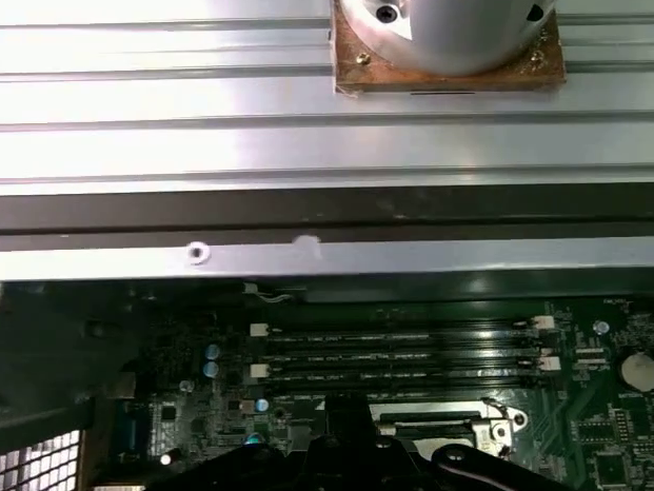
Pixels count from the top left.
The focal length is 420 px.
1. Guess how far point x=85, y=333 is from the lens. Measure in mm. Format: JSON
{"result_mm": 146}
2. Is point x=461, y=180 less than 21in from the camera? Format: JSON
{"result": true}
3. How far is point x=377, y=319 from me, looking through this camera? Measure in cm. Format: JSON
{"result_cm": 23.0}
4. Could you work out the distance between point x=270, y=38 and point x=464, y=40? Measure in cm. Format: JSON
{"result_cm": 13.3}
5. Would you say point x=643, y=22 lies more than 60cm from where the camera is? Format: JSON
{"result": false}
